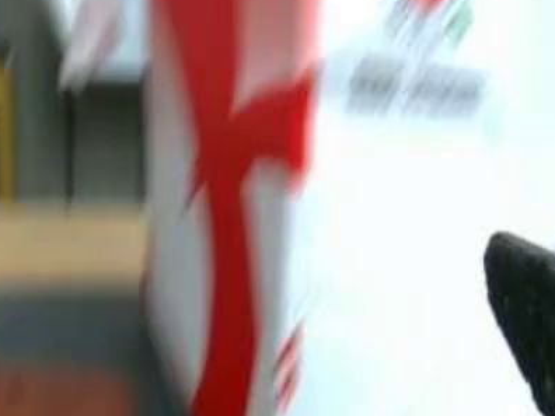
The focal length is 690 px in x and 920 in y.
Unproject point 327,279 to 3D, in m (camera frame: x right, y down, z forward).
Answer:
(0.016, 0.019, 0.255)

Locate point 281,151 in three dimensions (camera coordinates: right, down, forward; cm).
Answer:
(0.0, -1.5, 25.0)

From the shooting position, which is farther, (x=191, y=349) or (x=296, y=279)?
(x=191, y=349)

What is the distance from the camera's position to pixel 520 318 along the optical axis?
12.4cm

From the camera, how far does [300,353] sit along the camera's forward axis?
255 millimetres

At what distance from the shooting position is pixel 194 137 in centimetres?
32.2

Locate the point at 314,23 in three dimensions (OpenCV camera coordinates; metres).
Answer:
(0.011, -0.048, 0.241)

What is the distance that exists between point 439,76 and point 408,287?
59 millimetres

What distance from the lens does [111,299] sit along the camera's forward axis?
565 millimetres

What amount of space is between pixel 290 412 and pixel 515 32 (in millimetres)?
133

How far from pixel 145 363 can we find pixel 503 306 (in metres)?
0.356

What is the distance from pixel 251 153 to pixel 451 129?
0.240 feet

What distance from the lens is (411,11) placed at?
255 millimetres

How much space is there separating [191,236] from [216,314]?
0.130 ft

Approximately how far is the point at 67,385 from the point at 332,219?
7.57 inches

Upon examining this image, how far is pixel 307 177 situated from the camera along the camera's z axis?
24.7cm

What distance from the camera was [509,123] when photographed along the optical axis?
0.277m

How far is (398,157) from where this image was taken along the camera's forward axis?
26.0 centimetres

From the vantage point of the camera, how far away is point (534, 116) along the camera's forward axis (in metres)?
0.280
